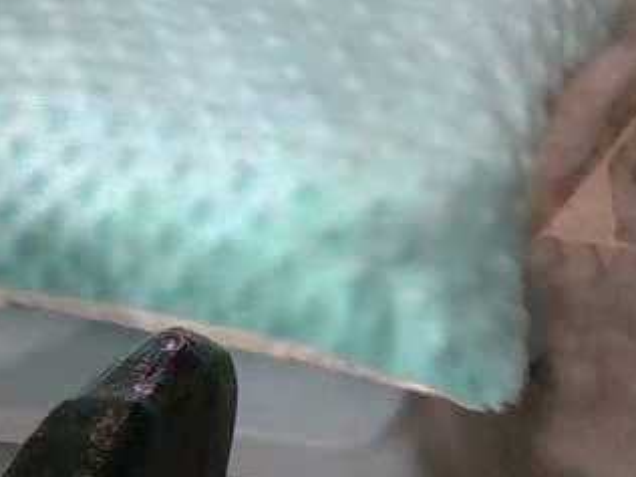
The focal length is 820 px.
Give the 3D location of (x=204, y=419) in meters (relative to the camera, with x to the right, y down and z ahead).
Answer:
(-0.012, 0.020, 0.091)

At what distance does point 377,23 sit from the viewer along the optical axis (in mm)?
355

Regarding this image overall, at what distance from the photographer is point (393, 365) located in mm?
294

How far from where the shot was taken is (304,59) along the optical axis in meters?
0.346

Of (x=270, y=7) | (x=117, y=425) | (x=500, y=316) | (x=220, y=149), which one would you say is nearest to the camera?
(x=117, y=425)

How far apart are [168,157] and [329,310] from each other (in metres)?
0.092

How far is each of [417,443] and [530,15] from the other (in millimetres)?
191

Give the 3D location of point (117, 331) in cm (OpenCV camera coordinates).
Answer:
(-8.3, 4.0, 36.3)

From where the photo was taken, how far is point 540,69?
0.341 meters

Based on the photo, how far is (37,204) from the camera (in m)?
0.356

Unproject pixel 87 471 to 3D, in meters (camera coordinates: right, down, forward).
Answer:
(-0.019, 0.019, 0.069)

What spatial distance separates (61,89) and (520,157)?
19.6 cm

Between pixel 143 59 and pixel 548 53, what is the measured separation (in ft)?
0.563

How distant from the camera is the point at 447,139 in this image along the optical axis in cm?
31.0

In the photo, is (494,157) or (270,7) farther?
(270,7)

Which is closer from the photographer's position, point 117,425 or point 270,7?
point 117,425

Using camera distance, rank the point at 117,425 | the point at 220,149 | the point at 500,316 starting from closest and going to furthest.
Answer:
the point at 117,425 < the point at 500,316 < the point at 220,149

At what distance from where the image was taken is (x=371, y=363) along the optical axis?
0.298m

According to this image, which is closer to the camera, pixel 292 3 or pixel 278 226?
pixel 278 226

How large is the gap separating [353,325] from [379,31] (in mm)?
130

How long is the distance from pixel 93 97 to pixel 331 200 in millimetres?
122

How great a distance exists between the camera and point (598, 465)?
599 mm

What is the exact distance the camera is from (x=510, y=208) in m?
0.306
